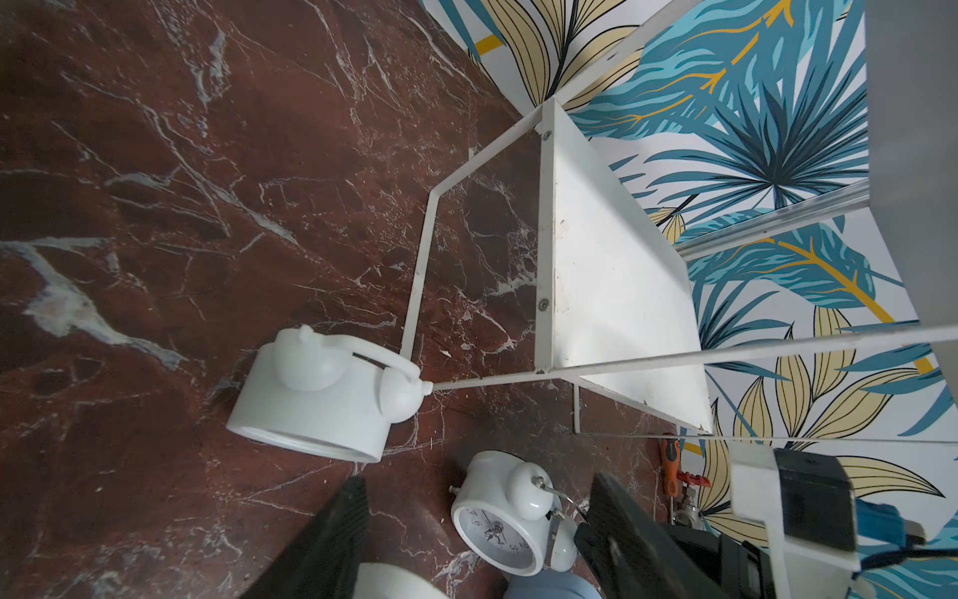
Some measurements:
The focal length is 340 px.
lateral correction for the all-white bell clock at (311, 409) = left
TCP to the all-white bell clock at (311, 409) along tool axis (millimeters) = 62
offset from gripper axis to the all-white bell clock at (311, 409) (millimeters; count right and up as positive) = [-82, -33]
